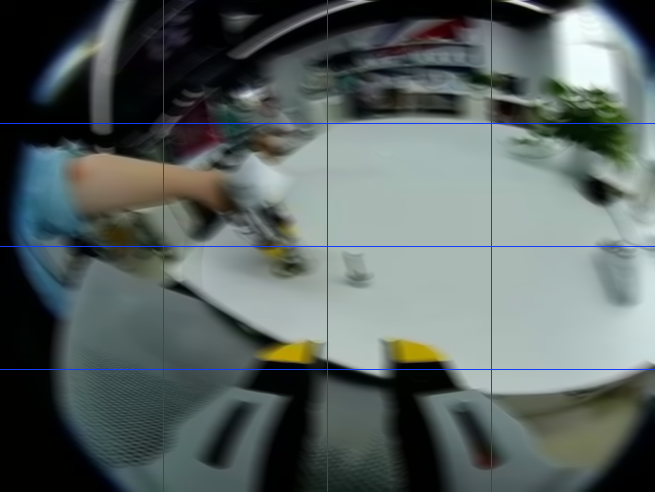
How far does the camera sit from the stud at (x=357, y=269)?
30.3 centimeters
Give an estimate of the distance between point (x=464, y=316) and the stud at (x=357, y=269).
16.2 centimeters
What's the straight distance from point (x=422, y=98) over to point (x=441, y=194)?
518.1 centimeters
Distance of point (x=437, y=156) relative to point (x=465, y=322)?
52.6 centimeters
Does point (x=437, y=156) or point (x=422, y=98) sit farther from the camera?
point (x=422, y=98)
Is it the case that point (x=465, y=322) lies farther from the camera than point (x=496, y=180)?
no
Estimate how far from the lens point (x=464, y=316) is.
24.0 centimeters
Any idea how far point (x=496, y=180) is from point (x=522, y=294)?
33.6 centimeters
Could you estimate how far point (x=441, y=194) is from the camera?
43.6 centimeters
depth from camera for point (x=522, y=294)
22.8 centimeters
